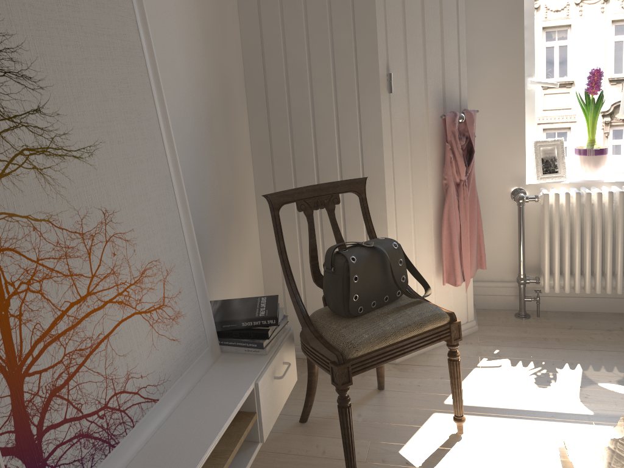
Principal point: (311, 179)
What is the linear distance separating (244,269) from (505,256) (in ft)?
4.78

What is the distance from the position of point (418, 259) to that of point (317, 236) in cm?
48

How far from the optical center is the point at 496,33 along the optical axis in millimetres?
2732

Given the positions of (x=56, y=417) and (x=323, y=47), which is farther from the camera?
(x=323, y=47)

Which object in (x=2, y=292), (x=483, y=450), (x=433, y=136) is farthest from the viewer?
(x=433, y=136)

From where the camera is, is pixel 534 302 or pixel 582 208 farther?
pixel 534 302

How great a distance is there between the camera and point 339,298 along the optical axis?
5.93ft

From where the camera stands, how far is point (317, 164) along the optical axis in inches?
95.2

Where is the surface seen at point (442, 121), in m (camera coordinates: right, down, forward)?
(0.58, -0.26, 2.41)

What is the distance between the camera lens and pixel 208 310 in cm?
169

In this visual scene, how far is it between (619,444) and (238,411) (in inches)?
44.0

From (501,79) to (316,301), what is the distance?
1463mm

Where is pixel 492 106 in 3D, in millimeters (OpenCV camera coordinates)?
(937, -383, 2798)

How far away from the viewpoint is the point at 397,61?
2.32 meters

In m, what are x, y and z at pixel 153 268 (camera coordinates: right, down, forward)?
(-0.43, 0.24, 1.44)

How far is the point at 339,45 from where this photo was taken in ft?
7.53

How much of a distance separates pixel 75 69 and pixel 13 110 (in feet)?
0.76

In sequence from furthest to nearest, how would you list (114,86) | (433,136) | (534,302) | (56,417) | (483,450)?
(534,302)
(433,136)
(483,450)
(114,86)
(56,417)

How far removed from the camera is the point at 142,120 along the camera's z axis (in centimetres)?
150

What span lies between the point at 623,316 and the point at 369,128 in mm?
1692

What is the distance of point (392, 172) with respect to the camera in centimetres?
237

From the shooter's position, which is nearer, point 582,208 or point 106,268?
point 106,268

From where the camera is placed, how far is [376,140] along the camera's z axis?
2325 mm
